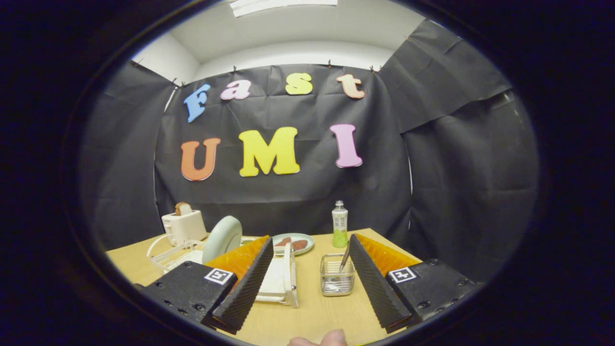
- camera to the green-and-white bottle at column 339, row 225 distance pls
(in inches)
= 21.6
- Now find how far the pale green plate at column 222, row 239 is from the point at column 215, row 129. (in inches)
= 33.1
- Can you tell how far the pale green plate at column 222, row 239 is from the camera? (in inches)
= 10.0
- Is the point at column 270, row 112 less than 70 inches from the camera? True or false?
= True
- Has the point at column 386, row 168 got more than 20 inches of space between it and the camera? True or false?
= True
